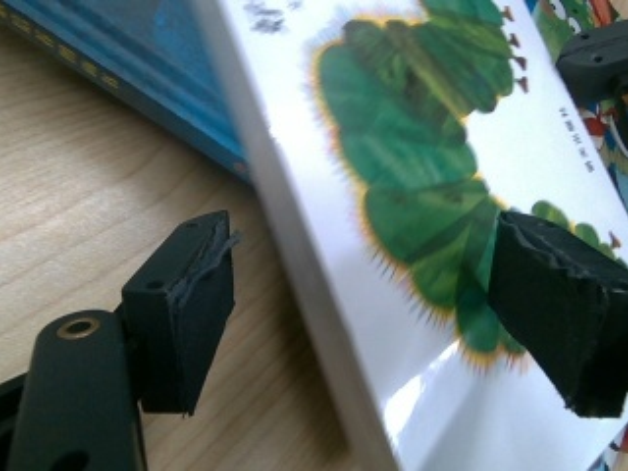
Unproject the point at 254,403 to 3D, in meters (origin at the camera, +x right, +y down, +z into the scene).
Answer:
(-0.016, 0.045, 0.115)

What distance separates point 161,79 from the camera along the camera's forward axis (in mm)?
96

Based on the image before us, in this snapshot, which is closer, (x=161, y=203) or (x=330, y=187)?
(x=330, y=187)

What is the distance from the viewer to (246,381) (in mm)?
116

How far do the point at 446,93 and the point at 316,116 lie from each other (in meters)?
0.047

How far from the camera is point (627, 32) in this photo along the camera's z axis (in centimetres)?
16.0

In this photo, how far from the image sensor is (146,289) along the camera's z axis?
0.065m

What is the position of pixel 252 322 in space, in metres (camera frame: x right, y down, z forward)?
(-0.017, 0.025, 0.121)

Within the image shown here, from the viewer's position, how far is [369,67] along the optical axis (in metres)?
0.109

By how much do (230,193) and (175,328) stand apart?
0.067 metres

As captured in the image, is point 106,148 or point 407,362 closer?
point 407,362

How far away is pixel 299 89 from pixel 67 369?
7.2 cm

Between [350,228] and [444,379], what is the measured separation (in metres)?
0.041

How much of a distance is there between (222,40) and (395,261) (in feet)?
0.212

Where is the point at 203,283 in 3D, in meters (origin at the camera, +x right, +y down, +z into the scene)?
(-0.019, 0.008, 0.075)

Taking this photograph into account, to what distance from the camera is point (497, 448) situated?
99mm

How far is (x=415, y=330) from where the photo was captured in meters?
0.095

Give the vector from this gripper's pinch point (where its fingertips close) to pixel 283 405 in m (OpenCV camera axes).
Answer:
(-0.020, 0.045, 0.007)

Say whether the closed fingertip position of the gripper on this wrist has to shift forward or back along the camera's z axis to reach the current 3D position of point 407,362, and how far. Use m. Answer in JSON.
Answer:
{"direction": "back", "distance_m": 0.018}

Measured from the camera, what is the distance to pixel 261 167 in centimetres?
9.7

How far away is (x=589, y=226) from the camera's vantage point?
13.8 cm

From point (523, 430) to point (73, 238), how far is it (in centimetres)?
12.0

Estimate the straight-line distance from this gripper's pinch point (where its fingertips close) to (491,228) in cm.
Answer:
3.7

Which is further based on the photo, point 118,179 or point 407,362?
point 118,179

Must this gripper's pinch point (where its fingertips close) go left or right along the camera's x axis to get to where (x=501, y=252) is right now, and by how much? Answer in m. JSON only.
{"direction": "right", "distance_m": 0.028}
